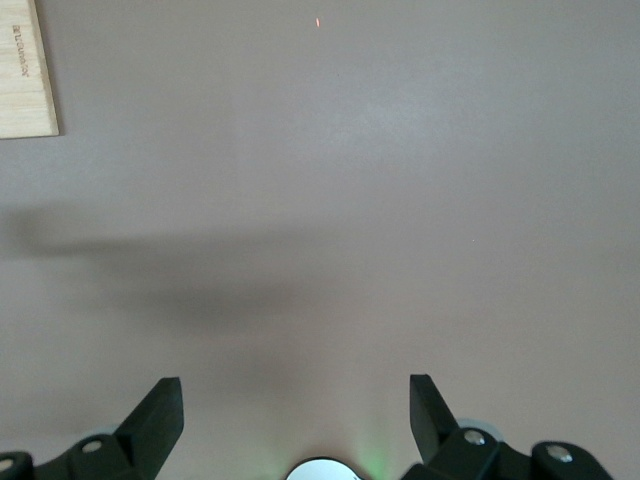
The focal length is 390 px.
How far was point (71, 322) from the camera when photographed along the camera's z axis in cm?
66.0

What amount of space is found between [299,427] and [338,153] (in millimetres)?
486

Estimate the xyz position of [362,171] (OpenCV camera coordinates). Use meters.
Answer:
(0.063, -0.110, 0.607)

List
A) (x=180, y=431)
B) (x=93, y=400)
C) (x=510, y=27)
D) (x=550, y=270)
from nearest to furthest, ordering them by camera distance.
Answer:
(x=180, y=431), (x=510, y=27), (x=550, y=270), (x=93, y=400)

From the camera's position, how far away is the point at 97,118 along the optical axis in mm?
595

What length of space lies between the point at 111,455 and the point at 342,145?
21.51 inches

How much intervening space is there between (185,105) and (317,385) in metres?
0.511

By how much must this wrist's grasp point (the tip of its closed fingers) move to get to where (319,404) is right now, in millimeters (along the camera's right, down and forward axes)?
(5, 230, 522)

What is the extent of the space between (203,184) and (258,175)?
0.089 m

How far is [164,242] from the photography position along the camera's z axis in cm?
63.1

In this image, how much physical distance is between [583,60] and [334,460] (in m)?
0.778

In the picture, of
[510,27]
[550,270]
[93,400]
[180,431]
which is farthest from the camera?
[93,400]

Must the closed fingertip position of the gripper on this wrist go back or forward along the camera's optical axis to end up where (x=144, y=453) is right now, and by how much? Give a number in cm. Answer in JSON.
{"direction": "back", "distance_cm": 4.5}

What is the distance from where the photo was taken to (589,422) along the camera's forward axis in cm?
68.5

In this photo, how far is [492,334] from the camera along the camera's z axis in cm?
65.6

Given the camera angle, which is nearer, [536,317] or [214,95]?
[214,95]

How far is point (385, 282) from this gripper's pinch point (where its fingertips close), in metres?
0.491

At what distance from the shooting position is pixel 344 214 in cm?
62.0

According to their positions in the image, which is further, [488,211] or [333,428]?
[333,428]

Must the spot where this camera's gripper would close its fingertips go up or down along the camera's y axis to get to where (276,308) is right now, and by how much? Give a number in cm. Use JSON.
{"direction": "down", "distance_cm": 5.3}

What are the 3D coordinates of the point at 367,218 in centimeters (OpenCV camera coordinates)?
(7.2, -3.7, 62.1)

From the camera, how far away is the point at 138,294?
64.9cm

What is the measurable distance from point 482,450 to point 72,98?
0.705m

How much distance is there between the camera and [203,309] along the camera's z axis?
653mm

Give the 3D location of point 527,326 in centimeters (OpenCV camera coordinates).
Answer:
(34.8, 14.4, 65.2)

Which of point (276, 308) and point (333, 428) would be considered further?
point (333, 428)

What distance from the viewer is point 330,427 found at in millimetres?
694
